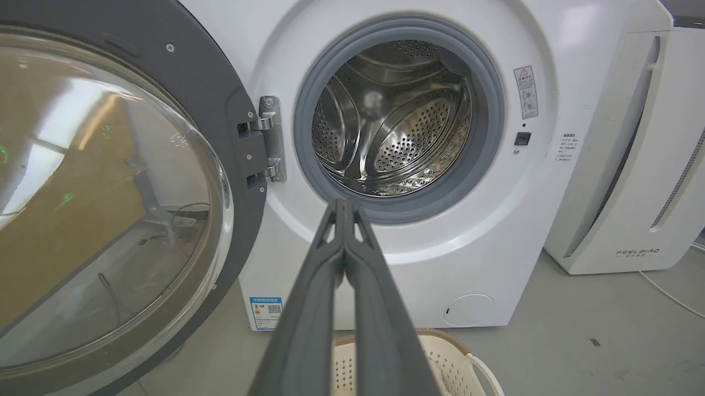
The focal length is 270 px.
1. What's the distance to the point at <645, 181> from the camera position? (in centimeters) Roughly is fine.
About 62cm from the camera.
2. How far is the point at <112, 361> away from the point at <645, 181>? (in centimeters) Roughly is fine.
About 105cm apart.
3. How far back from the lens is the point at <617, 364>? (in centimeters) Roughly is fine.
Roughly 55cm from the viewpoint.
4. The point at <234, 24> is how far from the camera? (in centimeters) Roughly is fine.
Approximately 35cm.
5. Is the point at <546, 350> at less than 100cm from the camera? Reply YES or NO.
YES
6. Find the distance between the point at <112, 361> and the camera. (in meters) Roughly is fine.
The depth is 0.26m.
